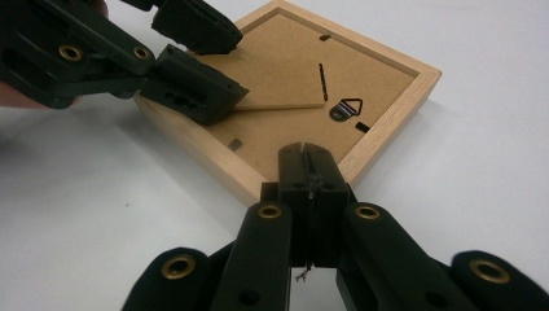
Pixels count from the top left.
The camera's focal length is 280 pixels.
| depth reading for the spot at pixel (134, 193) | 14.7 centimetres |
| depth reading for the spot at pixel (101, 79) | 11.0 centimetres |
| depth reading for the spot at pixel (86, 191) | 14.8 centimetres |
| depth reading for the spot at pixel (237, 166) | 12.0 centimetres |
| depth reading for the spot at pixel (352, 106) | 14.2 centimetres |
| depth reading for the spot at pixel (431, 213) | 13.8 centimetres |
